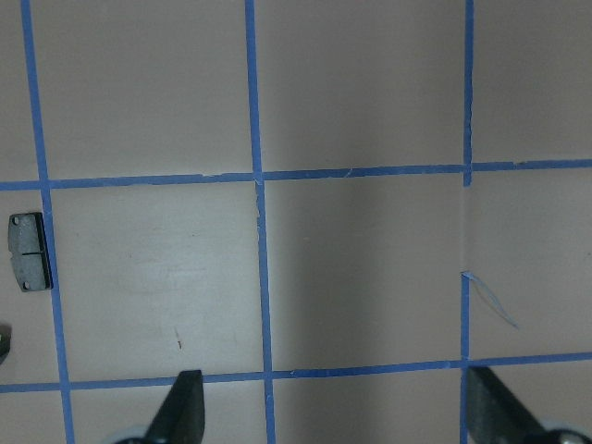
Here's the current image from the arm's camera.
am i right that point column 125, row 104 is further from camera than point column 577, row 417 No
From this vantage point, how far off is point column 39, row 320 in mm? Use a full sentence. In camera coordinates, point column 39, row 320 has a depth of 495 mm.
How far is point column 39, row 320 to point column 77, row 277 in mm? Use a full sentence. The distance separating point column 39, row 320 and point column 77, row 277 is roughly 68 mm.
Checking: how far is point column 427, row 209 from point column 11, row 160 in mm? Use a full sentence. As the crow flies, point column 427, row 209 to point column 11, row 160 is 472 mm.
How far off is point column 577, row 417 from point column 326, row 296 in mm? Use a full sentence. Between point column 326, row 296 and point column 577, row 417, the distance is 361 mm.
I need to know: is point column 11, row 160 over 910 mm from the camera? No
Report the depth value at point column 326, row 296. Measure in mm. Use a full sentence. The depth of point column 326, row 296 is 507 mm.
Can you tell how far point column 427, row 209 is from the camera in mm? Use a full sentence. From the viewpoint of this photo, point column 427, row 209 is 500 mm away.
